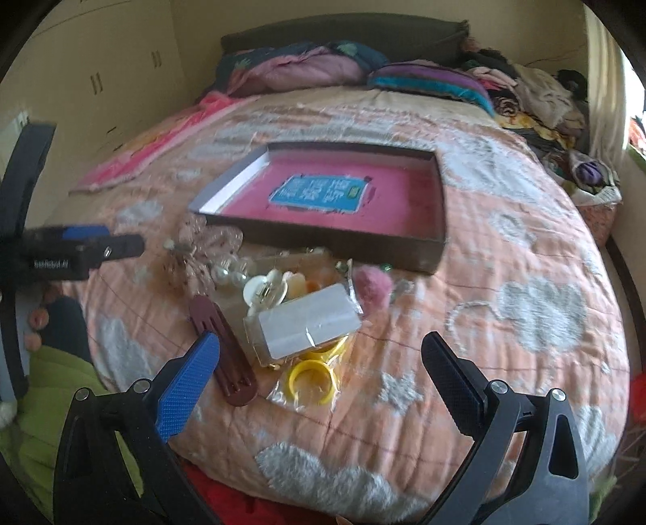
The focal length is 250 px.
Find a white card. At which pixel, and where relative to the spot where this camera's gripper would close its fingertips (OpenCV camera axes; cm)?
(307, 322), offset (-1.1, 0.6, 4.7)

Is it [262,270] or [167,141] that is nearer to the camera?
[262,270]

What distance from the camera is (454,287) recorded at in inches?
8.46

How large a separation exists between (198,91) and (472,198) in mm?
3122

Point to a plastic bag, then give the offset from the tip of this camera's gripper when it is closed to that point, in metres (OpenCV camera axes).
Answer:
(310, 376), offset (-0.009, 0.047, 0.045)

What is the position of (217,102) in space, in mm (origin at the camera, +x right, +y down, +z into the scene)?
(-476, -741, 884)

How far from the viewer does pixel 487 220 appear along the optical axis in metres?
0.270

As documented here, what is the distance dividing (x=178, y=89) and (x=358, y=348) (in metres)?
3.195

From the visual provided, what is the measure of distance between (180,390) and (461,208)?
347 mm

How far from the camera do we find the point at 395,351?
0.183m

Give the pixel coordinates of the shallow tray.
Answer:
(438,209)

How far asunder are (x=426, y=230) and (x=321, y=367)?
18.5cm

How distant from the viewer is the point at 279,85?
3.615ft

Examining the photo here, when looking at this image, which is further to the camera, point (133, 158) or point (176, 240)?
point (133, 158)

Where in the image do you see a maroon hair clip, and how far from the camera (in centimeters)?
[226, 351], 19.4 centimeters

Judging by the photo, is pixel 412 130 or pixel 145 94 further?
pixel 145 94

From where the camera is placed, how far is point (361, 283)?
19.8 cm

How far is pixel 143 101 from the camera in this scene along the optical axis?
161.3 centimetres

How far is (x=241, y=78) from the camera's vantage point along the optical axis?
104.8cm

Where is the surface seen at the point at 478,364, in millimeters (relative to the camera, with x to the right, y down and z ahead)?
(130, 82, 163)

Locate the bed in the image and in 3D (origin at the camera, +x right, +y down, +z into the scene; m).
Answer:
(505,258), at (0.211, -0.007, 0.226)

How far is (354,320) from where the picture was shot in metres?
0.178
